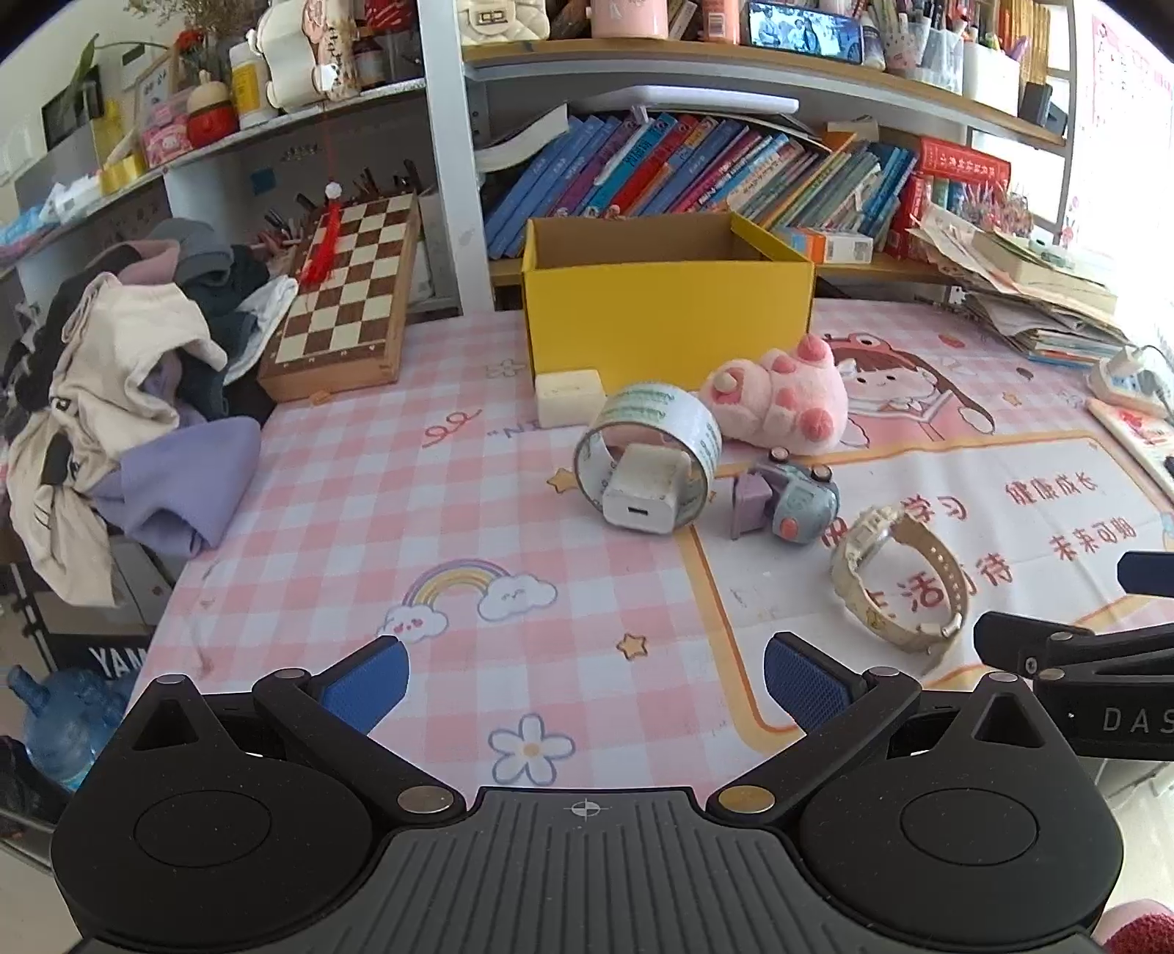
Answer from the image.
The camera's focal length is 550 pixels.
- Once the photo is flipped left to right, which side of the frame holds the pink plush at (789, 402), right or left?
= left
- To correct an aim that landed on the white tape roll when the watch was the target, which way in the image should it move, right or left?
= right
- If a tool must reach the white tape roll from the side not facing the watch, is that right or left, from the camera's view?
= left
